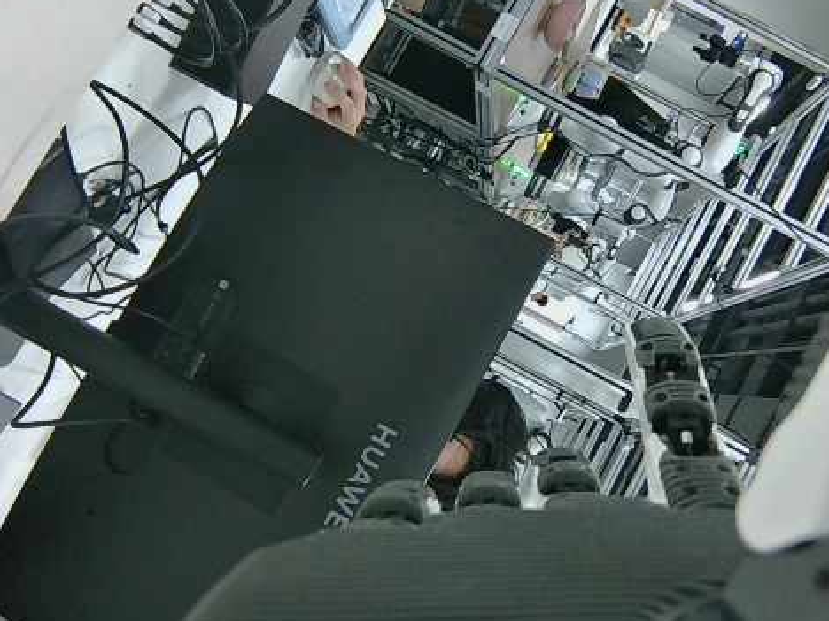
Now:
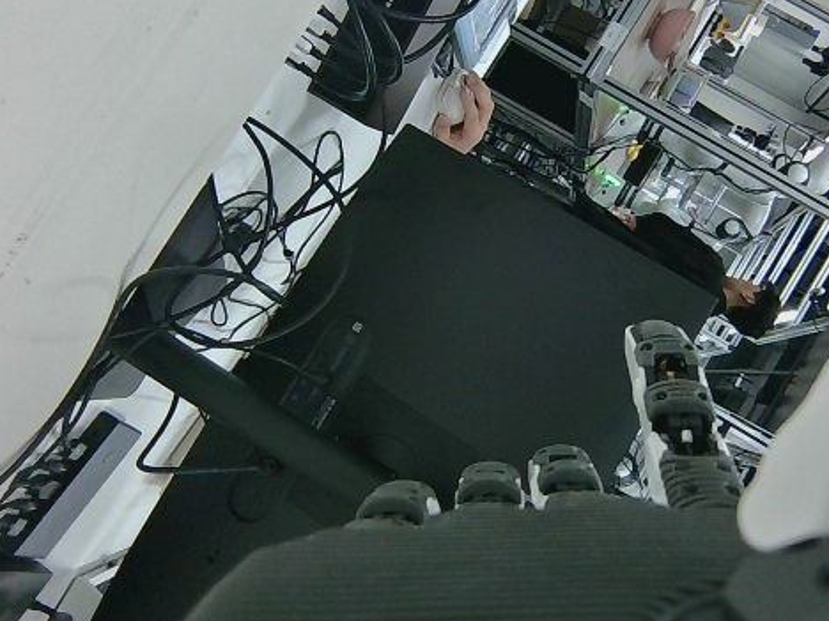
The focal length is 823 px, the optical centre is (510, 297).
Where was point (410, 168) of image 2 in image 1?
[270, 136]
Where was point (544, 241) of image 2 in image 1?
[396, 196]
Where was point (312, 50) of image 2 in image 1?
[162, 21]
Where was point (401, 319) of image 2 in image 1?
[264, 274]
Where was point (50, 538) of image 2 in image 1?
out of view
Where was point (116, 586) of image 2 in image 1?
out of view
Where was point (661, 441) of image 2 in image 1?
on the gripper
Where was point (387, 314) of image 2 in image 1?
[251, 270]
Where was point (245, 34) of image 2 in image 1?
out of view
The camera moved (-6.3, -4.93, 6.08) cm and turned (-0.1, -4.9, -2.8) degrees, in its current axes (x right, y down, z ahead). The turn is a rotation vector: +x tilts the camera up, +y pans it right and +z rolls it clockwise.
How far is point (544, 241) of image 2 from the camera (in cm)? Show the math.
Same point in image 1: (396, 196)
Lens distortion: small
Corrected for the turn = (396, 196) rotated by (0.1, 4.9, 2.8) degrees = (472, 192)
Parallax in x = 472 − 544 = -72 px
Pixels from centre = 472 − 510 = -38 px
Depth = (focal length × move right − pixels from centre × move ahead) ÷ parallax = (823 × (-6.3) − (-38) × 6.08) ÷ (-72) = (-5184.9 − (-231.04)) ÷ (-72) = -4953.86 ÷ (-72) = 68.8 cm
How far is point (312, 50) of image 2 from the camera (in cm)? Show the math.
Same point in image 1: (162, 21)
Lens distortion: small
Corrected for the turn = (162, 21) rotated by (0.1, 4.9, 2.8) degrees = (255, 13)
Parallax in x = 255 − 312 = -57 px
Pixels from centre = 255 − 510 = -255 px
Depth = (focal length × move right − pixels from centre × move ahead) ÷ parallax = (823 × (-6.3) − (-255) × 6.08) ÷ (-57) = (-5184.9 − (-1550.4)) ÷ (-57) = -3634.5 ÷ (-57) = 63.8 cm
